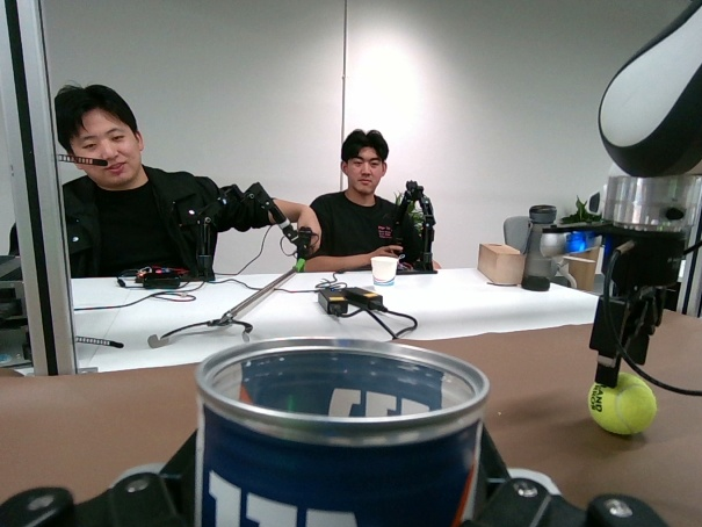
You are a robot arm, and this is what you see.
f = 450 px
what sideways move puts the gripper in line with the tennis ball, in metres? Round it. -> 0.27 metres right
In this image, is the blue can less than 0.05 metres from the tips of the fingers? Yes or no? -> no
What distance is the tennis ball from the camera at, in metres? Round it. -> roughly 0.47 metres
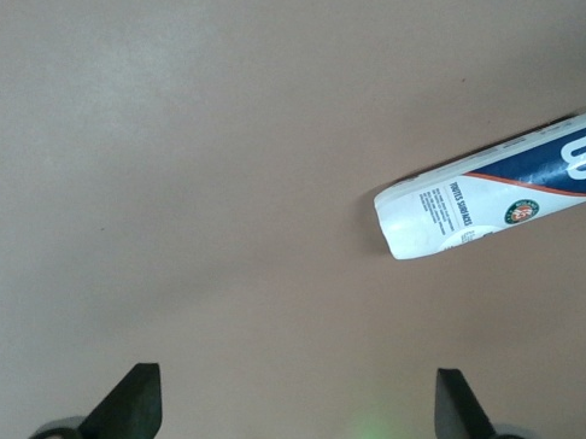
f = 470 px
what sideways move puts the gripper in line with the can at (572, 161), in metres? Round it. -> 0.21 metres right
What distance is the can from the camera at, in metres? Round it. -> roughly 0.38 metres
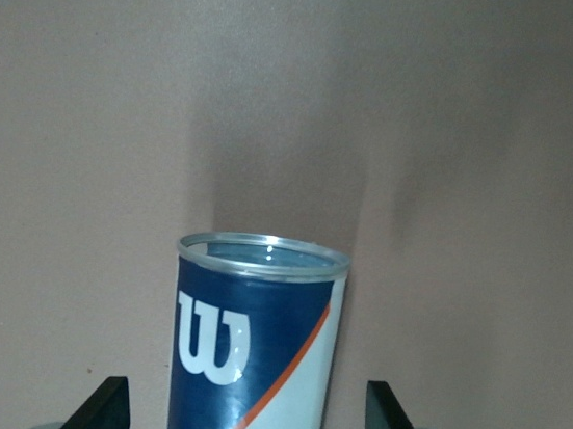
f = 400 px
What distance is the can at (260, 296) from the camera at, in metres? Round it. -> roughly 0.14 metres
